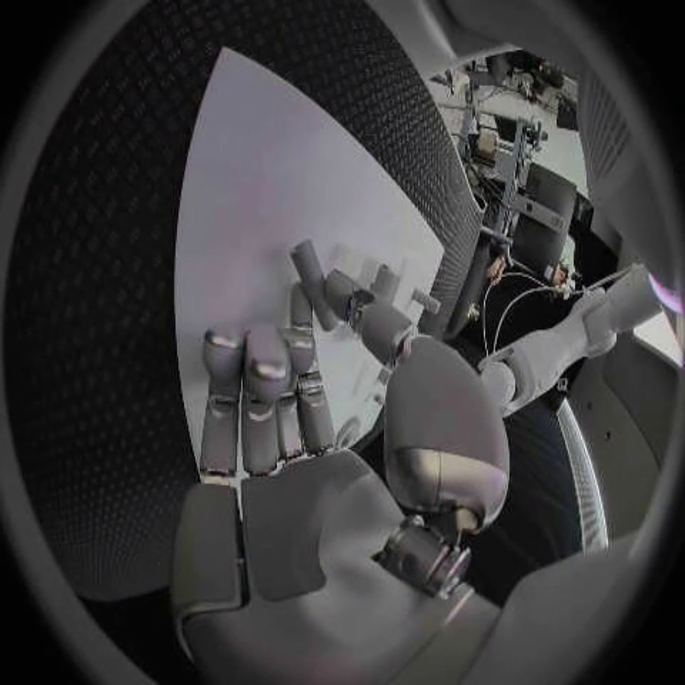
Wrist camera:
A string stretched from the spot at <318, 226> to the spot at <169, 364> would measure five inches.
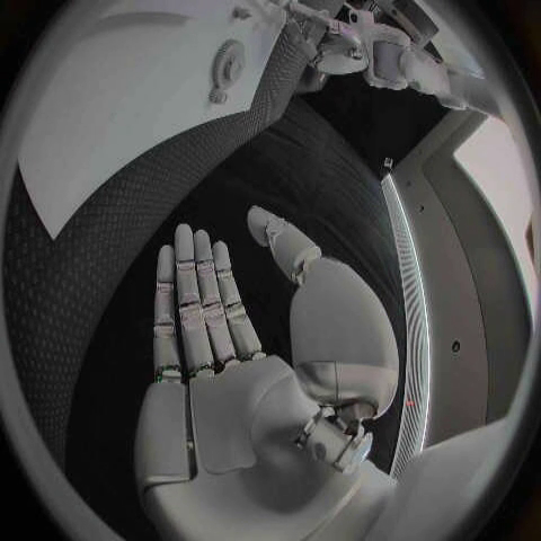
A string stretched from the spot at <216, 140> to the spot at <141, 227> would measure eight inches.
